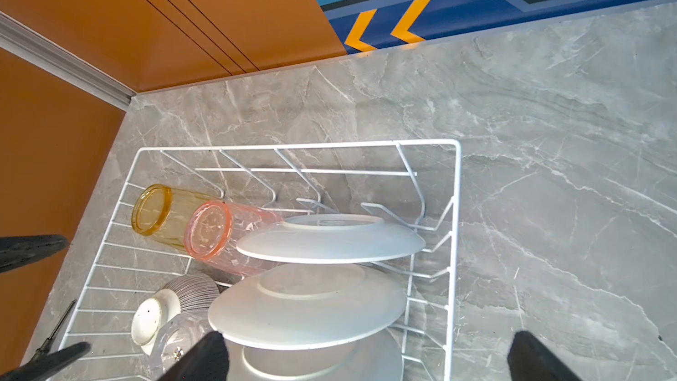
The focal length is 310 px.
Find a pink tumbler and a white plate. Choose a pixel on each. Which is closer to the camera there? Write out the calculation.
Pink tumbler: at (223, 221), depth: about 33.4 cm
White plate: at (305, 306), depth: about 23.8 cm
Comparison: 23.8 < 33.4
Closer: white plate
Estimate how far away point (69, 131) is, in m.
0.66
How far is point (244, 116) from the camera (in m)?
0.56
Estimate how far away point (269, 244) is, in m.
0.24
